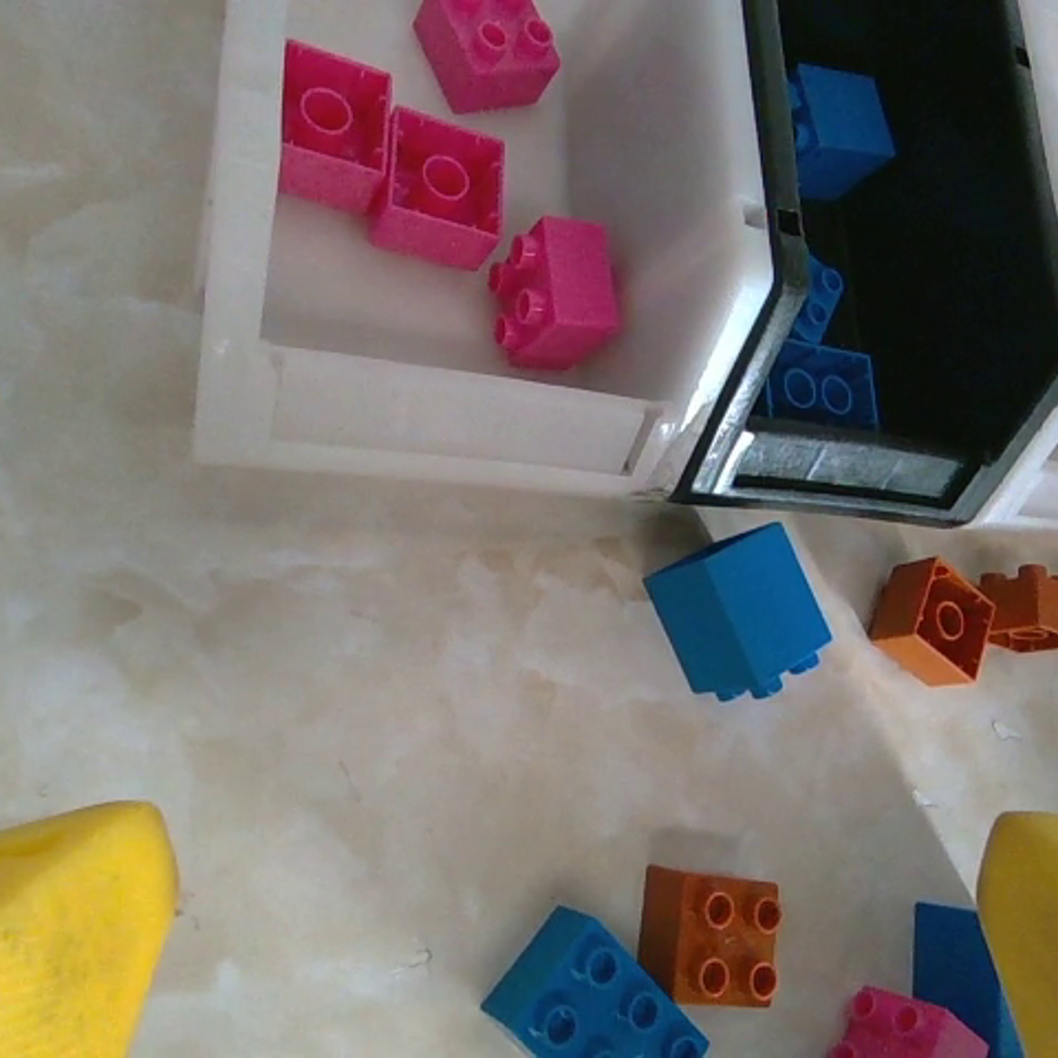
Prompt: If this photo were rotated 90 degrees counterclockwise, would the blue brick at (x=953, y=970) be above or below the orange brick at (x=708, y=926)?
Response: Above

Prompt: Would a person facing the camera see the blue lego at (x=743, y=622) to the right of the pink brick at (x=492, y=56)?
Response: No

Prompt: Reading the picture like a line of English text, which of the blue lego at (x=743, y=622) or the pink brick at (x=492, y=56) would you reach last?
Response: The blue lego

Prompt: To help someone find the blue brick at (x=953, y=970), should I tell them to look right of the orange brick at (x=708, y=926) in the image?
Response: Yes

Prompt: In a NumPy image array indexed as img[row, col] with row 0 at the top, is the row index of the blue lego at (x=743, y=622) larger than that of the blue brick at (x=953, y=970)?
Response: No

